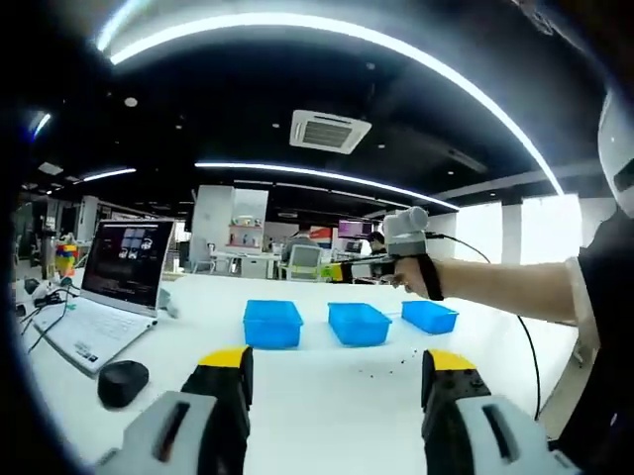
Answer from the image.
[request] What's the depth to the white table at (328,396)?
[A] 239 millimetres [B] 140 millimetres
[reply] A
[request] how far away is the white table at (328,396) from the spot at (394,396)
[A] 426 millimetres [B] 201 millimetres [C] 95 millimetres [D] 902 millimetres
[reply] C
[request] How much further from the lens than the spot at (394,396) is the spot at (468,215)?
[A] 2574 millimetres [B] 3717 millimetres [C] 5366 millimetres
[reply] B
[request] What's the distance from my viewpoint to the spot at (400,178)?
[A] 3718 millimetres [B] 1335 millimetres [C] 1879 millimetres [D] 2643 millimetres
[reply] A
[request] What's the depth of the spot at (439,144) in this frame?
[A] 2322 millimetres [B] 9988 millimetres [C] 4816 millimetres [D] 20715 millimetres
[reply] A
[request] Along the viewing direction, how far away is the spot at (377,263)?
[A] 545 millimetres [B] 182 millimetres [C] 315 millimetres
[reply] C
